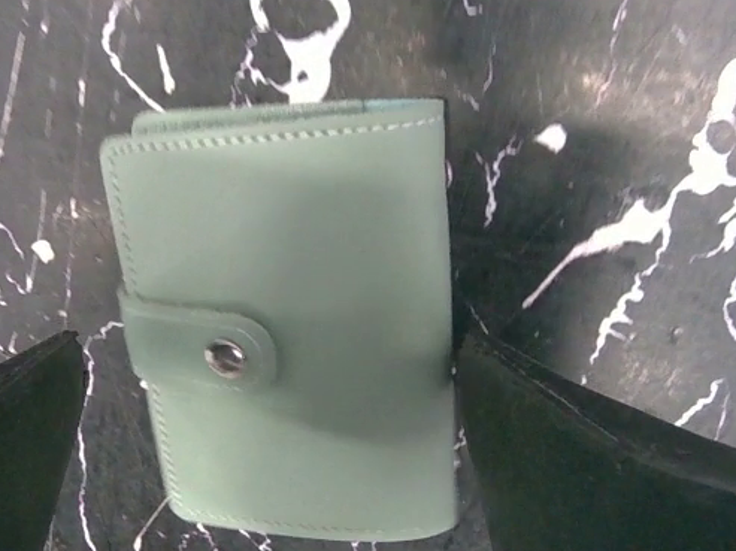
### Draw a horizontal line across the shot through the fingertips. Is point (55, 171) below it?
No.

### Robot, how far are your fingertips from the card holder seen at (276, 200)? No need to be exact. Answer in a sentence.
From the end effector fingertips to the card holder seen at (276, 200) it is 0.03 m.

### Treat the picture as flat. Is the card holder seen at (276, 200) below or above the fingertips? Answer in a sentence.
The card holder seen at (276, 200) appears above the fingertips in the picture.

